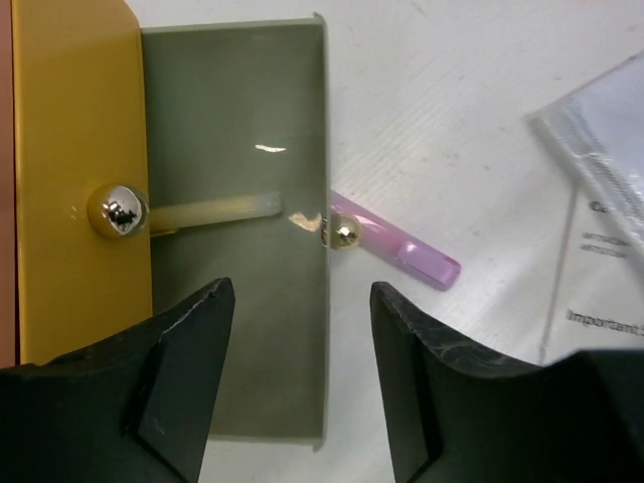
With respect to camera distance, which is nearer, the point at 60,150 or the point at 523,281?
the point at 60,150

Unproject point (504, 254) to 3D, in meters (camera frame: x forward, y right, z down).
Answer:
(0.277, 0.134, 0.006)

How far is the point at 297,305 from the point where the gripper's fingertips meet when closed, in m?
0.110

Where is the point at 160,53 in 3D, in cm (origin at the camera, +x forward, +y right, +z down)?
(21.4, -8.4, -10.5)

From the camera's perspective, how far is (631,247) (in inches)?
10.44

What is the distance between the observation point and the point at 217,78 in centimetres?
22.7

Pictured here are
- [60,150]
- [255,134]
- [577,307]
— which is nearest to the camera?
[60,150]

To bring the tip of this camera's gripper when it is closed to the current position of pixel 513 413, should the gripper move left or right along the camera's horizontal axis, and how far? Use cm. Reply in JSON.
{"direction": "right", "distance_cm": 3.0}

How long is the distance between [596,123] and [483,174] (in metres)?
0.085

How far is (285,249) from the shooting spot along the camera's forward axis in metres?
0.261

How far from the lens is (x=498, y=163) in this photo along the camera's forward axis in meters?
0.279

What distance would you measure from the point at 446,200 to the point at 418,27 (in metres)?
0.129

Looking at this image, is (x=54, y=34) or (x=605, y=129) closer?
(x=54, y=34)

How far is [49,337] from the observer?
0.134 metres

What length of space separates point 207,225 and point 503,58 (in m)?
0.240

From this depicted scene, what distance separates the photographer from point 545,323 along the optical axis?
273 mm

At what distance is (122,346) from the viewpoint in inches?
3.30

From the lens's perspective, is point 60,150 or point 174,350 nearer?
point 174,350

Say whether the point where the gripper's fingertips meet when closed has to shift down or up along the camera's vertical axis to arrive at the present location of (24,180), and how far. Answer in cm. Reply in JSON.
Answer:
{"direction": "up", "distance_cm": 3.8}

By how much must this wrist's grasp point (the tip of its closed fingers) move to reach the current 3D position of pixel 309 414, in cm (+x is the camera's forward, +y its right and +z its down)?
(5.6, 0.3, 7.1)

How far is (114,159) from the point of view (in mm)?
173

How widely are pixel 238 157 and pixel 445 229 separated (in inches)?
5.94

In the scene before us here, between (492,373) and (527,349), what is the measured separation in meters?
0.248

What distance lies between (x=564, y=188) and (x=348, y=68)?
0.175 meters

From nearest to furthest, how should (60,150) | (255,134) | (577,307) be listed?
(60,150), (255,134), (577,307)

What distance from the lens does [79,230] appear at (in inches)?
5.88

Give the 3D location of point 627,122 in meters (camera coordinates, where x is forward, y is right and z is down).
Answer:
(0.272, 0.218, -0.086)
